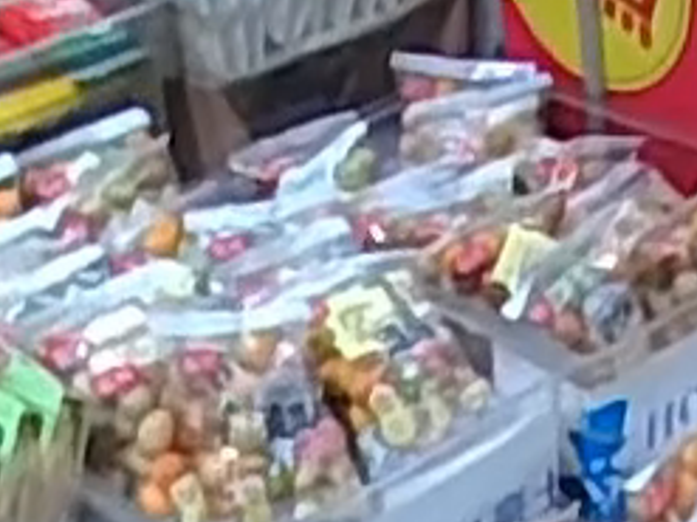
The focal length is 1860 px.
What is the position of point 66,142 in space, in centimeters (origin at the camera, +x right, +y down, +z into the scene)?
(-14.4, -6.1, 98.8)

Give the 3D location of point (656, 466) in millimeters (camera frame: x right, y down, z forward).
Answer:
(147, 99, 882)

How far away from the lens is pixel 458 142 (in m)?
1.024

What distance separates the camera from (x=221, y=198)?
0.943 metres

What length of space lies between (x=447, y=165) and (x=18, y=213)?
22.4 centimetres

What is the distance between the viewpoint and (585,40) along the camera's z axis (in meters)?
1.055

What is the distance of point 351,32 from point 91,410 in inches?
13.53

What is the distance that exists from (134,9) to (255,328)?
27.7 centimetres

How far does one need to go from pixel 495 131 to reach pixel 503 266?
5.62 inches

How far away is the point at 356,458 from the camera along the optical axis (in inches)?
32.66

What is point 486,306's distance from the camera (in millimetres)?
909

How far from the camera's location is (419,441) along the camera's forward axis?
830mm

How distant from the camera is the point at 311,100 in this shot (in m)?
1.074

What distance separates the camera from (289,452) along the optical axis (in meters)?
0.779

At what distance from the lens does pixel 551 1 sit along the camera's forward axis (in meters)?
1.073

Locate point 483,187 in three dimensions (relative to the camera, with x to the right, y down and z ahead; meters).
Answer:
(0.072, -0.039, 0.987)

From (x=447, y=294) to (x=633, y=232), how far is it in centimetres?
10.9
